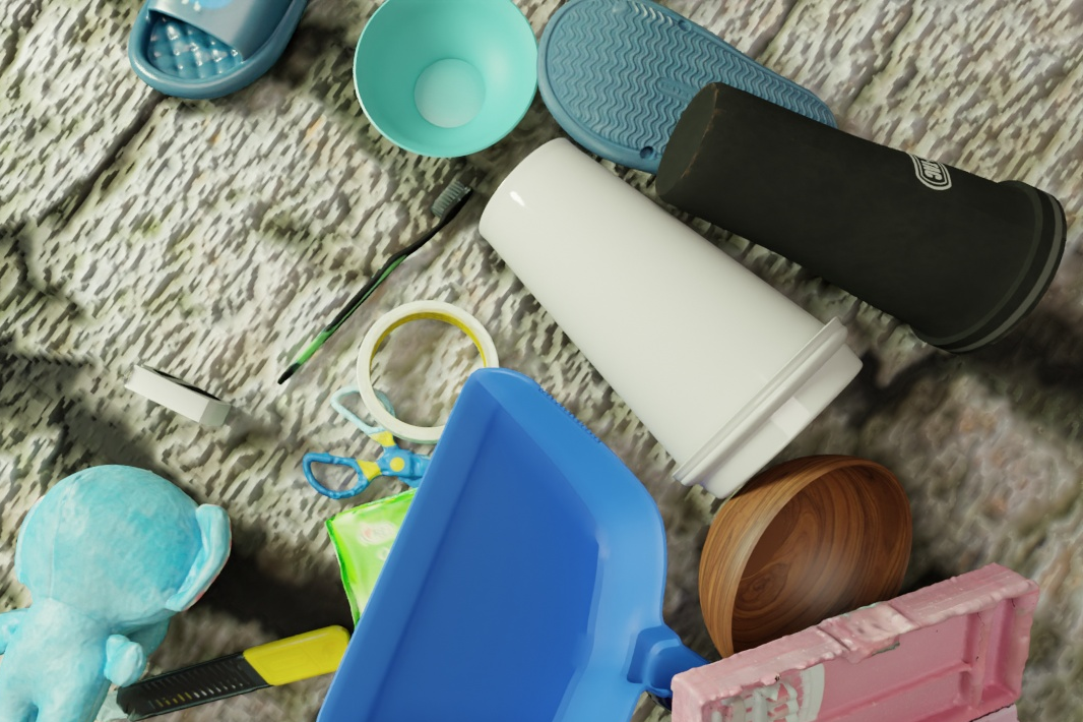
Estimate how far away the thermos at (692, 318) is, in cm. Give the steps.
Opposite edges: (519, 163), (794, 439)
Actual span parallel to the image plane ≈ 23.9 cm
Span in pixels = √((794 - 519)² + (439 - 163)²) = 390 px
Focal length ≈ 930 px
Distance = focal length × actual span / span in pixels = 930 × 23.9 / 390 = 57.0 cm
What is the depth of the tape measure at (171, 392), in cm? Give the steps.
Opposite edges: (131, 375), (226, 418)
Actual span parallel to the image plane ≈ 6.9 cm
Span in pixels = √((226 - 131)² + (418 - 375)²) = 104 px
Distance = focal length × actual span / span in pixels = 930 × 6.9 / 104 = 61.7 cm
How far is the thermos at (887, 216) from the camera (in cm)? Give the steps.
Opposite edges: (661, 159), (1048, 289)
Actual span parallel to the image plane ≈ 24.1 cm
Span in pixels = √((1048 - 661)² + (289 - 159)²) = 408 px
Distance = focal length × actual span / span in pixels = 930 × 24.1 / 408 = 54.9 cm
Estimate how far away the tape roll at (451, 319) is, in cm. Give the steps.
Opposite edges: (467, 311), (376, 422)
Actual span parallel to the image plane ≈ 9.5 cm
Span in pixels = √((467 - 376)² + (422 - 311)²) = 144 px
Distance = focal length × actual span / span in pixels = 930 × 9.5 / 144 = 61.4 cm
